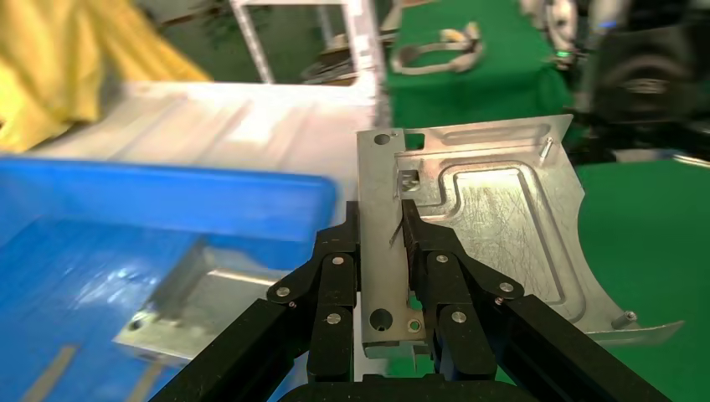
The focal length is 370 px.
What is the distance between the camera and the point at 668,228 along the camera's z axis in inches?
22.87

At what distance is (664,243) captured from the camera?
1.845 feet

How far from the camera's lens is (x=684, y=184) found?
638mm

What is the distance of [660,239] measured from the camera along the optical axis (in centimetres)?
56.7

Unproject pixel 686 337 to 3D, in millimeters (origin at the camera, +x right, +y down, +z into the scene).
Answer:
(418, 167, 456)

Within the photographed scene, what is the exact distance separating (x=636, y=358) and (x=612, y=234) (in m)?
0.215

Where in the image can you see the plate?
(503, 225)

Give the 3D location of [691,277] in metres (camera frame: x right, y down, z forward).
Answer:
(0.475, 0.102, 0.512)

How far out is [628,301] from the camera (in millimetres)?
508

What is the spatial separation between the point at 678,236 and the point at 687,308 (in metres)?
0.137

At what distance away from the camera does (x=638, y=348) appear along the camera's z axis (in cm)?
46.0

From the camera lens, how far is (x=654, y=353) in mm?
452

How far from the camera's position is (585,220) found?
0.631 meters
